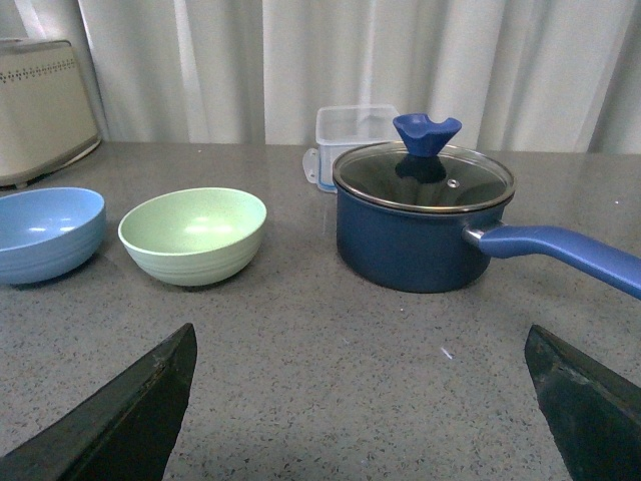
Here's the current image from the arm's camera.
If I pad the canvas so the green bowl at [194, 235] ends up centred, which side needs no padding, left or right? right
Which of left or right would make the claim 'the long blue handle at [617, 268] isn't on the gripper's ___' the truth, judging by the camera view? left
